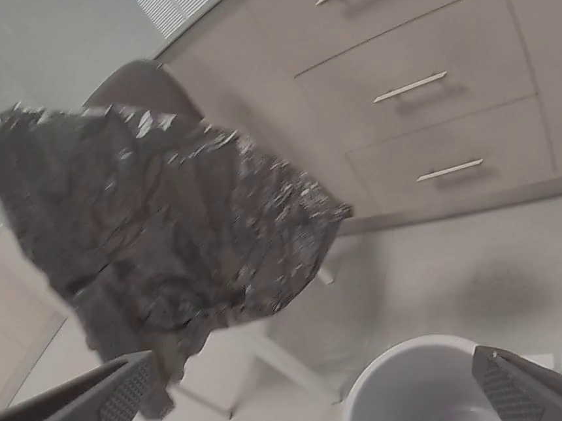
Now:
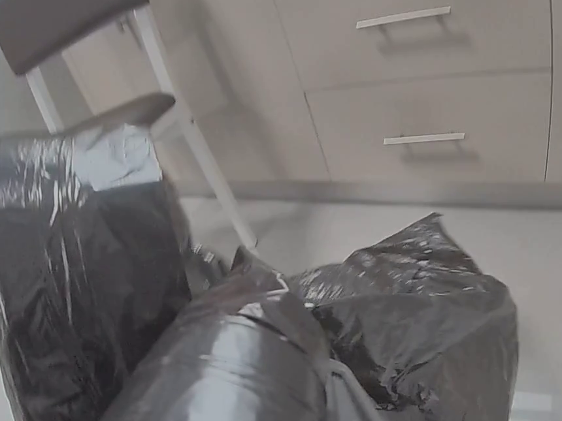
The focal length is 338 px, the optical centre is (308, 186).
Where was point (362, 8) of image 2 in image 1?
[375, 84]
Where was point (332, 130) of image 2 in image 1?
[374, 177]
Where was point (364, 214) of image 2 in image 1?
[416, 231]
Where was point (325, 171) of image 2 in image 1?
[376, 208]
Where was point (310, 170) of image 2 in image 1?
[363, 210]
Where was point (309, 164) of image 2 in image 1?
[361, 205]
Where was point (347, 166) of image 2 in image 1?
[393, 200]
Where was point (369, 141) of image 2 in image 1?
[406, 179]
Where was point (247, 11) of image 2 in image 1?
[283, 102]
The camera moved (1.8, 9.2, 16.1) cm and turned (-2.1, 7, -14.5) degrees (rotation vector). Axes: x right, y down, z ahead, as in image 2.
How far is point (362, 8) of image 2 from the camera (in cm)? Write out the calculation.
In image 1: (375, 84)
Lens distortion: too large to triangulate
Depth ≈ 51.9 cm
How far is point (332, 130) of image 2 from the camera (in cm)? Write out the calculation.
In image 1: (374, 177)
Lens distortion: small
Without the rotation = (374, 177) rotated by (2.1, -7, 14.5) degrees = (334, 176)
Parallax in y = 176 - 130 = 46 px
Pixels from centre = 176 - 186 = -10 px
Depth = (focal length × move down - pixels from centre × move ahead) / parallax = (338 × 9.2 - (-10) × 16.1) / 46 = (3109.6 - (-161)) / 46 = 3270.6 / 46 = 71.1 cm
